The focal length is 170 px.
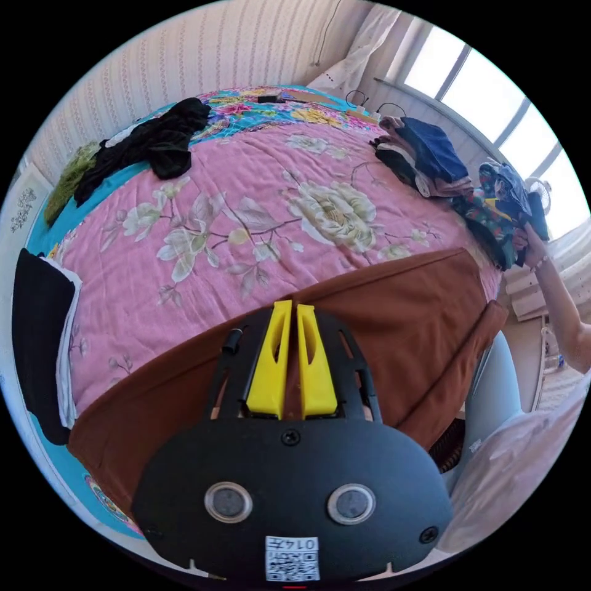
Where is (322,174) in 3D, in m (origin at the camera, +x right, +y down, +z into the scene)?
(0.048, -0.255, 0.292)

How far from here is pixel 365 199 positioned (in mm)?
291

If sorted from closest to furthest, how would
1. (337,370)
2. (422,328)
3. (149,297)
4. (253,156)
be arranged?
(337,370) < (149,297) < (422,328) < (253,156)

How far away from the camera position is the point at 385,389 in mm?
190

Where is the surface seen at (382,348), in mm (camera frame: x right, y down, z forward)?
(108, 60, 201)

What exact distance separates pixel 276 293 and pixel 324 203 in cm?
18.5

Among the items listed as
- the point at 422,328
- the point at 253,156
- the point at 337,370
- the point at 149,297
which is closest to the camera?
the point at 337,370

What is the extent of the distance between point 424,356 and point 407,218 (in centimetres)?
27.7

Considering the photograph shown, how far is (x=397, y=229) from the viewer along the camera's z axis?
0.281 metres

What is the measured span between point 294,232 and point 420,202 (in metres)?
0.369

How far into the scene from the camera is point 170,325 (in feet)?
0.562

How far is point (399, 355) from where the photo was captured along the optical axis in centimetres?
20.3

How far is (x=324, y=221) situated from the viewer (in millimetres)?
260

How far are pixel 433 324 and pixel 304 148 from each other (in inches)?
17.77

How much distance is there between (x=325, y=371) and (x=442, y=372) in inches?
10.62

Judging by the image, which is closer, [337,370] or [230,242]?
[337,370]

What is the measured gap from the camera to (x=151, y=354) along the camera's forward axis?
15.5 centimetres

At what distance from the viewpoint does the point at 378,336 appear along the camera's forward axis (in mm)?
203

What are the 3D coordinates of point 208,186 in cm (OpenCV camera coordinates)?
(-15.7, -20.2, 24.0)

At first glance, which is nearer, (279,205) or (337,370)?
(337,370)

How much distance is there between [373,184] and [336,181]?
9.6 cm

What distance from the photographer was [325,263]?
239mm

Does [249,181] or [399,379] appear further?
[249,181]
